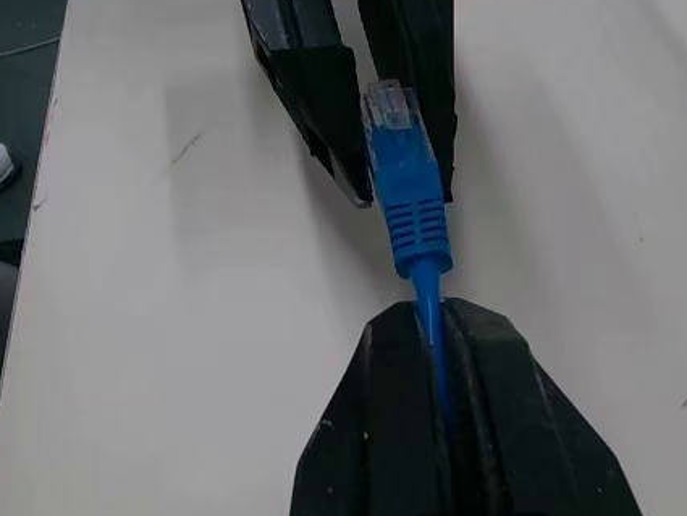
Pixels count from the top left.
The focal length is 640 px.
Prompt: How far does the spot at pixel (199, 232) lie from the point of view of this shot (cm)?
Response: 18.0

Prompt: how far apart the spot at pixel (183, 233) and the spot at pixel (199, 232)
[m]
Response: 0.005

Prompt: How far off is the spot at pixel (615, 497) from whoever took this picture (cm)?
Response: 6.0

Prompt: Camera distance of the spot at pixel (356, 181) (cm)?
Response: 12.8

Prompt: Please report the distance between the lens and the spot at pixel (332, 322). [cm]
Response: 16.5

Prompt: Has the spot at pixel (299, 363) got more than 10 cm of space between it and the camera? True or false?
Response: True.

